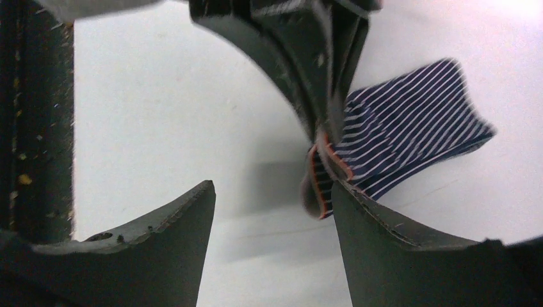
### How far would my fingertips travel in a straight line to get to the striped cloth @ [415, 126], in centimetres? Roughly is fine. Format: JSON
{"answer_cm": 19}

